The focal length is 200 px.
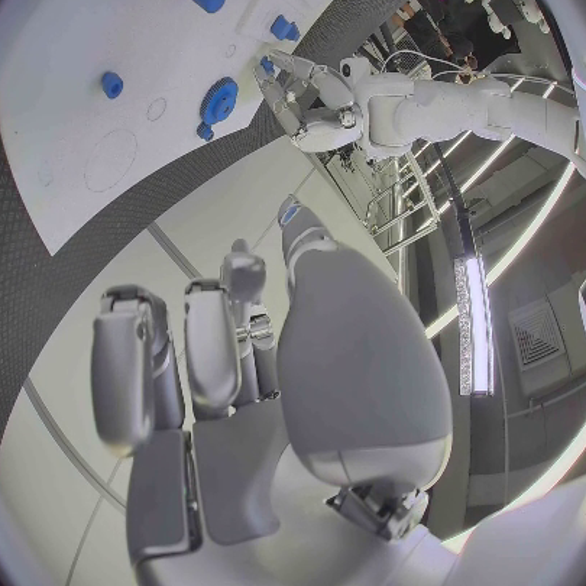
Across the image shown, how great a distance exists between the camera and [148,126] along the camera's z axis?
142mm

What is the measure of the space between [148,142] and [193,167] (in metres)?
0.151

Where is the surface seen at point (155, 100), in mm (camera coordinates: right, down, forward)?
(-136, -150, 125)

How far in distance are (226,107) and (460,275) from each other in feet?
2.426

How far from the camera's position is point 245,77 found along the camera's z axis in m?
0.210

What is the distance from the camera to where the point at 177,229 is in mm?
797

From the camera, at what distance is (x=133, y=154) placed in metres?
0.149

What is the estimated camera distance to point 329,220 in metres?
1.209

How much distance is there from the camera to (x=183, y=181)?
0.303m

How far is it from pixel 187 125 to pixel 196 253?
0.732 m

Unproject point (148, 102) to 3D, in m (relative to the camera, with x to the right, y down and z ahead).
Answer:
(-0.139, -0.144, 0.118)

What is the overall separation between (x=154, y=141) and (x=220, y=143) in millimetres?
185

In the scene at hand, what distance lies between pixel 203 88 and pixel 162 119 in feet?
0.194

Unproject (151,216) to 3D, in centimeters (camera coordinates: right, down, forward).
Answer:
(-25.2, -10.6, 28.0)

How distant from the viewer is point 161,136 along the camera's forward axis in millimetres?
171

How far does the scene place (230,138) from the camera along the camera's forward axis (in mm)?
340

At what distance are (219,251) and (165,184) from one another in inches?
26.35

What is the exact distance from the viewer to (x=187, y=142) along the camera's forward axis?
0.742 feet
